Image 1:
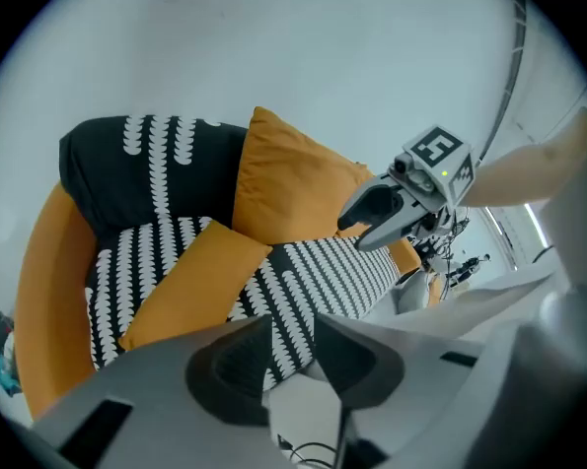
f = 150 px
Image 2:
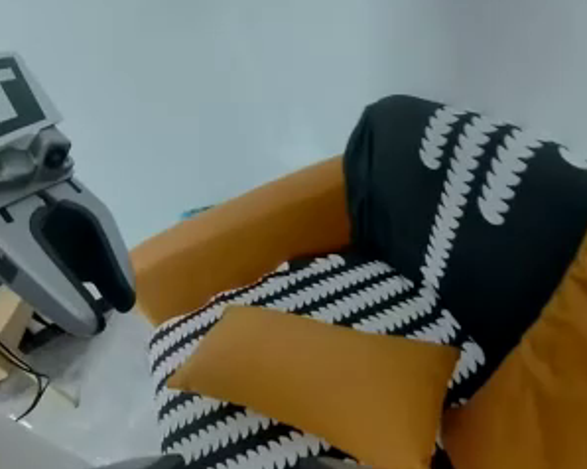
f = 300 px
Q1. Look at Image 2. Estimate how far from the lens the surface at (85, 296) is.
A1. Roughly 0.163 metres.

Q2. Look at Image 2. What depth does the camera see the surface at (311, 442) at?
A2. I'd say 0.322 metres.

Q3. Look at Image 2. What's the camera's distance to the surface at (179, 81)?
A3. Estimated at 0.955 metres.

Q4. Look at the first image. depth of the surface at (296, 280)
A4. Depth: 0.480 metres.

